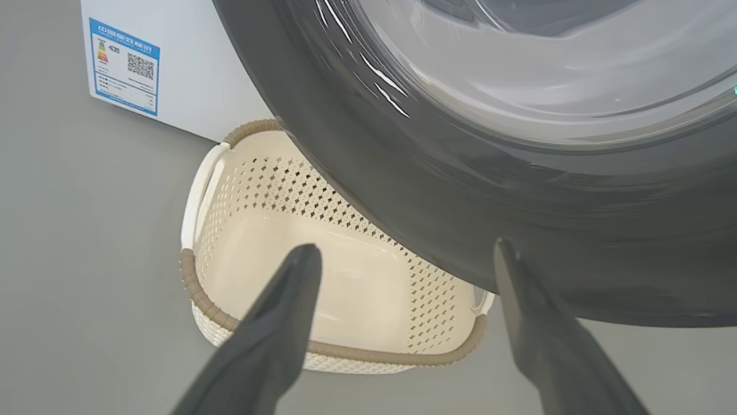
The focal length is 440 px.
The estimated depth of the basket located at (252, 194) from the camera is 20.7 in.
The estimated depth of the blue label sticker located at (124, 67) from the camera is 18.7 in.
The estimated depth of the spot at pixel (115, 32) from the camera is 17.3 in.
